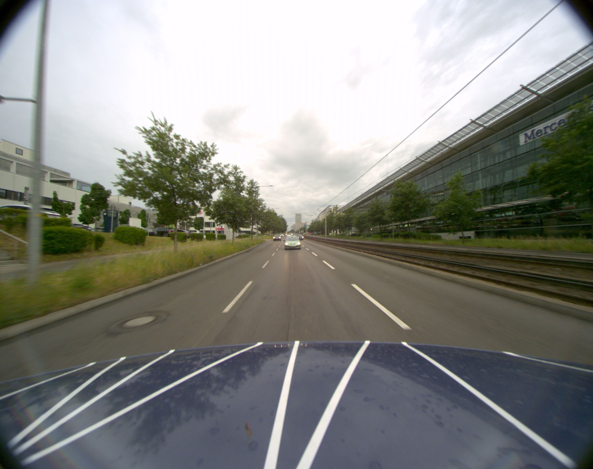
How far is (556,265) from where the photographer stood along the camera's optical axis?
870 centimetres

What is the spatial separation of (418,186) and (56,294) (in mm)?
45174

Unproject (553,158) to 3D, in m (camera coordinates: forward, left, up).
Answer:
(16.56, -20.32, 6.19)

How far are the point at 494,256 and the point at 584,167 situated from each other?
11726mm

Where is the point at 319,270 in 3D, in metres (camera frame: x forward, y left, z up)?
(9.76, -1.02, -1.56)

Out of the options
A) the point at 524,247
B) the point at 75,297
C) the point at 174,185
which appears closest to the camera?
the point at 75,297

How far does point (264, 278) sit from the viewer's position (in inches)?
325

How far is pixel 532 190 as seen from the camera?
1881 cm

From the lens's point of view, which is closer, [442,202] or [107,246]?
[107,246]

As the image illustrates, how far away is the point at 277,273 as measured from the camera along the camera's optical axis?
9.08m

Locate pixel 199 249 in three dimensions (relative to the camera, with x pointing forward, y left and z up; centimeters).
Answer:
(1434, 678, -89)

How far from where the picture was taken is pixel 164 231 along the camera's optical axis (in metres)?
29.6

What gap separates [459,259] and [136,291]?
1443 centimetres

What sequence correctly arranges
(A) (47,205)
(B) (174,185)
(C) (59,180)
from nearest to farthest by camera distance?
(B) (174,185) < (A) (47,205) < (C) (59,180)

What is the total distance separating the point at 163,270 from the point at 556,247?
28.8 meters

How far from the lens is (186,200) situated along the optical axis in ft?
35.1

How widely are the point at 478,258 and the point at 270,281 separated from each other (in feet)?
35.2

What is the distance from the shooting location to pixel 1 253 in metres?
9.37

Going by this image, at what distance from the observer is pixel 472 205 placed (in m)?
26.9

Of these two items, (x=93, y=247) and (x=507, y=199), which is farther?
(x=507, y=199)

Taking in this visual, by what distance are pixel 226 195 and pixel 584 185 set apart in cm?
2947

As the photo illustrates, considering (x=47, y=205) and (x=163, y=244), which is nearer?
(x=163, y=244)

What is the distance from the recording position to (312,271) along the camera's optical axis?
31.1 ft
